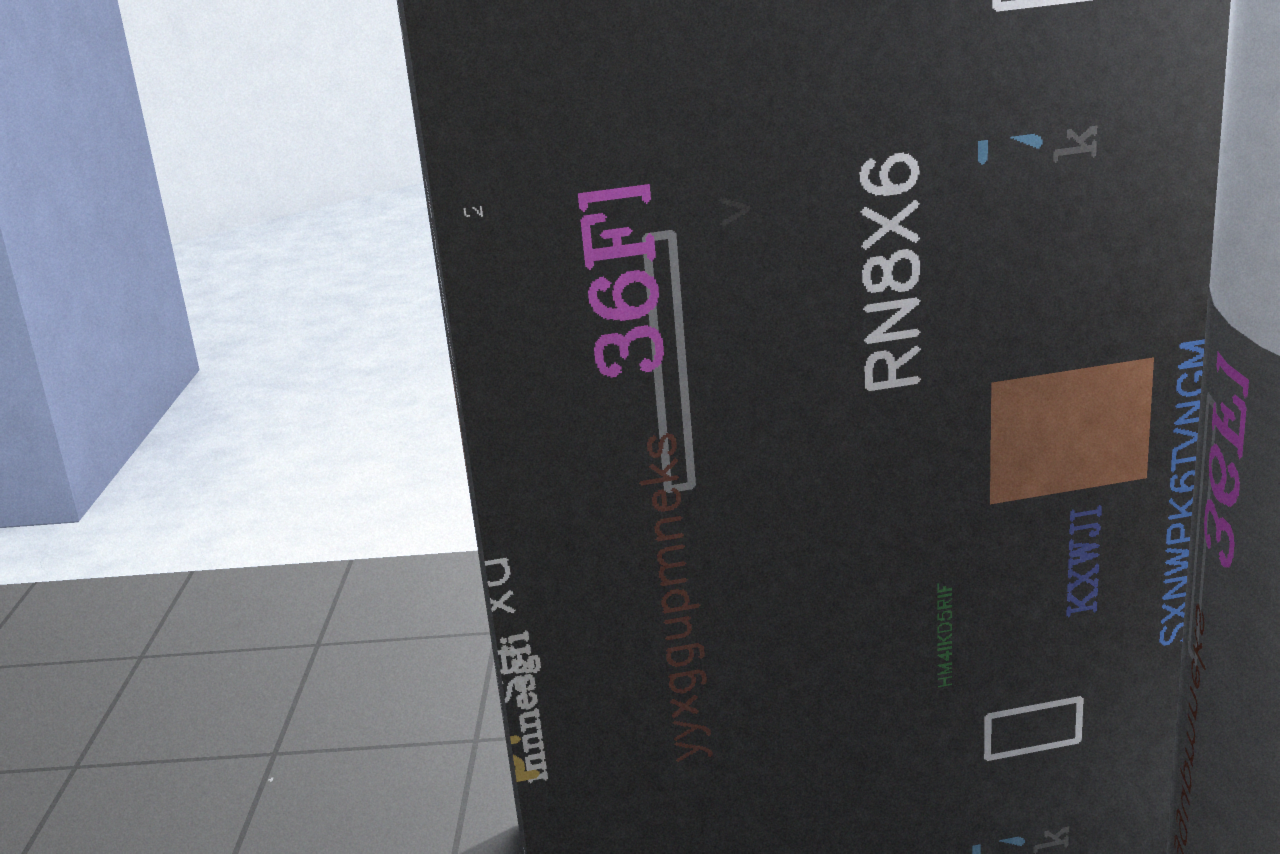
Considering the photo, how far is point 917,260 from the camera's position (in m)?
0.248

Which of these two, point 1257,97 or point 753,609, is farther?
point 753,609

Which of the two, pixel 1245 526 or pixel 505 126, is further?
pixel 505 126

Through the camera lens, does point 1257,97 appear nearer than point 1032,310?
Yes

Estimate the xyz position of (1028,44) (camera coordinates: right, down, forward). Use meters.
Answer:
(0.064, -0.063, 0.237)

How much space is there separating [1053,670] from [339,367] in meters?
2.327

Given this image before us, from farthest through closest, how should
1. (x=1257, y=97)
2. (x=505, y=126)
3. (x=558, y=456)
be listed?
(x=558, y=456) → (x=505, y=126) → (x=1257, y=97)

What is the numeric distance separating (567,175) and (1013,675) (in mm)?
135

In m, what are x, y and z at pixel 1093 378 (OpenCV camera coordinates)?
(0.083, -0.009, 0.263)

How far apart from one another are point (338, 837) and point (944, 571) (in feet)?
0.541

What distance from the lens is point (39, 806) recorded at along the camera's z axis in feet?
1.206

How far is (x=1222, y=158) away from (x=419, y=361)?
7.822ft

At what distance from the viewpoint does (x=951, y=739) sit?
28.9cm

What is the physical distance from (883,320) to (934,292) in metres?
0.010

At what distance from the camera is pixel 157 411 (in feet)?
7.718

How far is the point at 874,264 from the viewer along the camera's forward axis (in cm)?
24.7

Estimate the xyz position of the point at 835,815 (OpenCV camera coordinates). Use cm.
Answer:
(3.9, 7.8, 29.1)

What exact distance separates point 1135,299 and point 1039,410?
0.026 metres

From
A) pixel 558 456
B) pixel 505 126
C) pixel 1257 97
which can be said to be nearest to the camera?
pixel 1257 97

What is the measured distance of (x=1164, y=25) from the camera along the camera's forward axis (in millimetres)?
240

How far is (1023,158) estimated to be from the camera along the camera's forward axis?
9.63 inches

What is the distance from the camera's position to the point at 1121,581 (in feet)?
0.925

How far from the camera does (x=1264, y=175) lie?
16.7cm
